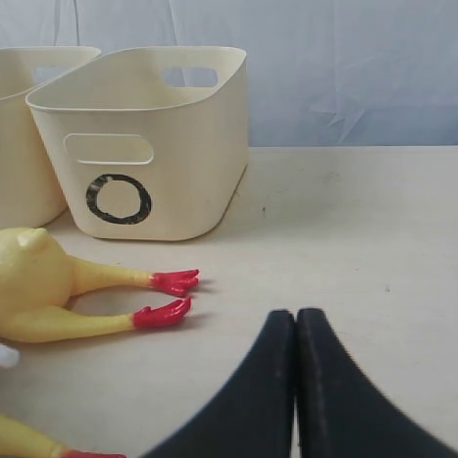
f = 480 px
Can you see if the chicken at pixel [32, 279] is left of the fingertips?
yes
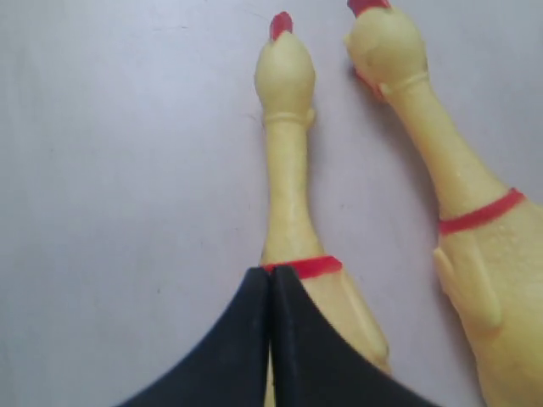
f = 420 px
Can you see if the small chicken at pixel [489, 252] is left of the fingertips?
no
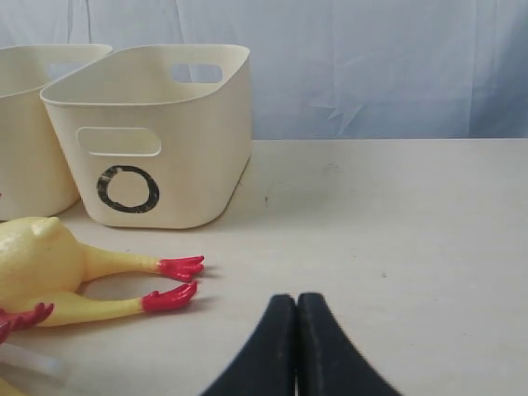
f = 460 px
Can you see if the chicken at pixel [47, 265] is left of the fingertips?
yes
